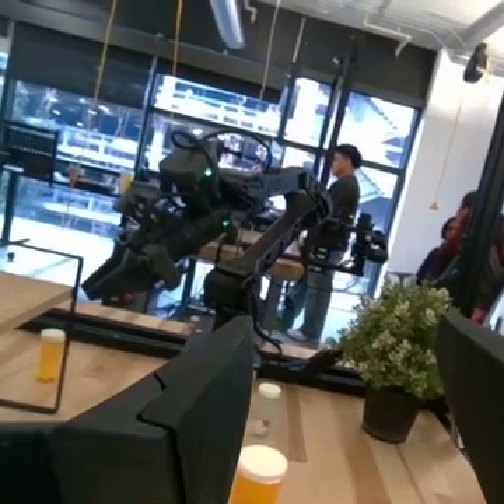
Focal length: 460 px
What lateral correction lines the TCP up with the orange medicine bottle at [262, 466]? left: 1.8 inches
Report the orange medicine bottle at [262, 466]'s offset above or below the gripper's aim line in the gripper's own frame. down: 9.6 inches
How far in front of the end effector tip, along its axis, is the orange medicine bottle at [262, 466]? 8.0 inches
